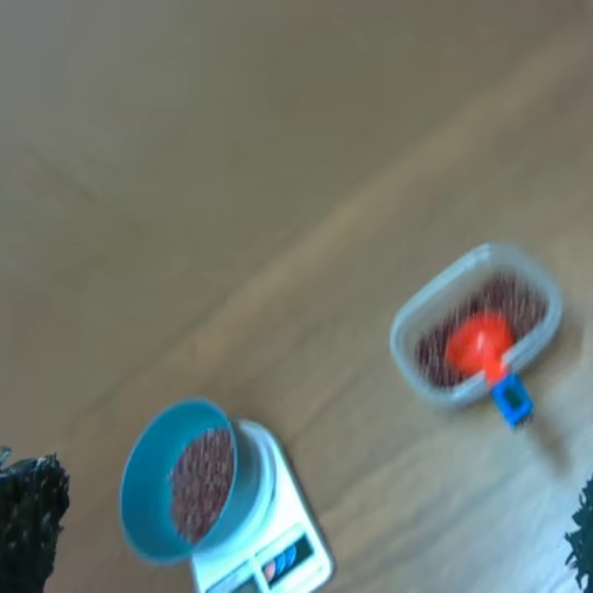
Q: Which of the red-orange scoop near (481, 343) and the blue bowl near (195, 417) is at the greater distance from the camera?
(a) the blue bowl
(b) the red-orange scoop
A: a
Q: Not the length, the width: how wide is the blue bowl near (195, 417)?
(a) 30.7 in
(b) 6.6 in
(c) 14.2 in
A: b
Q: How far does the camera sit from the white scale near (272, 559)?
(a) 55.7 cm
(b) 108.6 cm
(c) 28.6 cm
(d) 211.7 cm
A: a
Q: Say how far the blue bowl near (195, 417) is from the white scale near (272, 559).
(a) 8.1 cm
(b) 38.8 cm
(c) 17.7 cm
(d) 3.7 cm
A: c
